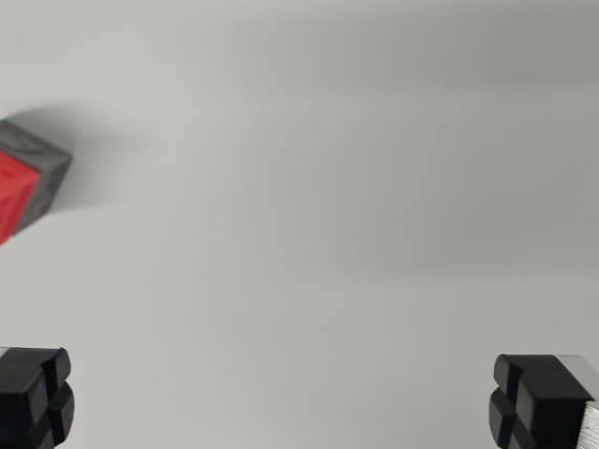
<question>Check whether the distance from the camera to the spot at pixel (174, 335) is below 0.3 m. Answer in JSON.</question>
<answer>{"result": false}</answer>
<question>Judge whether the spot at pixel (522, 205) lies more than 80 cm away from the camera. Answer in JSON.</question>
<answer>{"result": false}</answer>
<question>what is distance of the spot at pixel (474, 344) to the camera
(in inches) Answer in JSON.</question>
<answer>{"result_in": 17.7}</answer>
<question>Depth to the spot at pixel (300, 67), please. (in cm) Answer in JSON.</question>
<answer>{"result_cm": 38.1}</answer>
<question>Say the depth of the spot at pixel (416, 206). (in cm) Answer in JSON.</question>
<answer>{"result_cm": 41.3}</answer>
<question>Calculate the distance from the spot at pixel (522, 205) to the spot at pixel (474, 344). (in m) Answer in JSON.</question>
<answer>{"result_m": 0.123}</answer>
